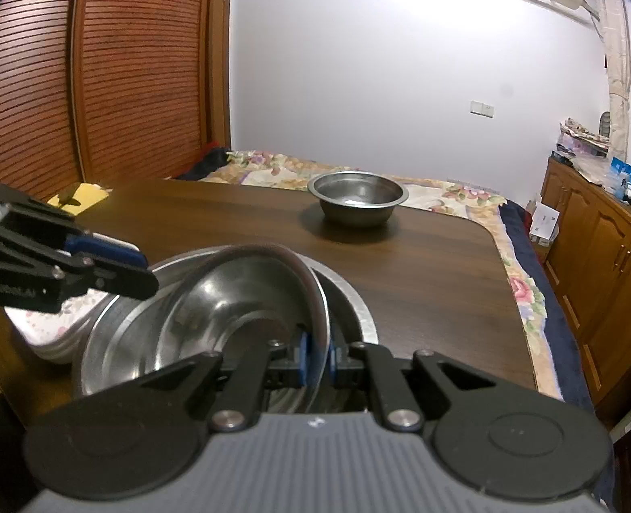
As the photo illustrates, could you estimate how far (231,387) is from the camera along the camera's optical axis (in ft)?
0.233

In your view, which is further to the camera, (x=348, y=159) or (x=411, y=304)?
(x=348, y=159)

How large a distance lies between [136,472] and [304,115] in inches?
92.82

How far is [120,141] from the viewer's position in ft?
2.946

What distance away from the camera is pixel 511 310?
0.814 feet

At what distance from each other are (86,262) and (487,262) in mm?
382

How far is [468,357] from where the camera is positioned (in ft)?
0.676

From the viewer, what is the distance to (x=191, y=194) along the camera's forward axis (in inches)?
18.83

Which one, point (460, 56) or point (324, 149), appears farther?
point (324, 149)

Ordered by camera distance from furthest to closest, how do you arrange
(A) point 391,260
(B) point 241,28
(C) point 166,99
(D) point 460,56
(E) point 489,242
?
(B) point 241,28
(D) point 460,56
(C) point 166,99
(E) point 489,242
(A) point 391,260

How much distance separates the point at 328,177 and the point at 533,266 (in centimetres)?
85.7

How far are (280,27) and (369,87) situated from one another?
85.4cm

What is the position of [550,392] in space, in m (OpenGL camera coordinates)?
(0.482, -0.277, -0.420)

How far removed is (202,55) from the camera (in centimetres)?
113.5

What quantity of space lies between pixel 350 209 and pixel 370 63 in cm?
195.6

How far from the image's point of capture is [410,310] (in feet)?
0.832

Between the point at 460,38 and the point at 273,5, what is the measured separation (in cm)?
140.8

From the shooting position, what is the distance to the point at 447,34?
4.808 ft

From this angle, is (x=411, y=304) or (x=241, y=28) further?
(x=241, y=28)

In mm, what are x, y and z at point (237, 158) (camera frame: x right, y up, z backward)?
(-391, 495, -1422)

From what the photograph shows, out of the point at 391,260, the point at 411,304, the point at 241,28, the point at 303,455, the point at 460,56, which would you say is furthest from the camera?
the point at 241,28

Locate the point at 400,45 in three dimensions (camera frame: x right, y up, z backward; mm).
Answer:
(581, 1456, -1621)

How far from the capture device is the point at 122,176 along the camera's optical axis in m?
0.954
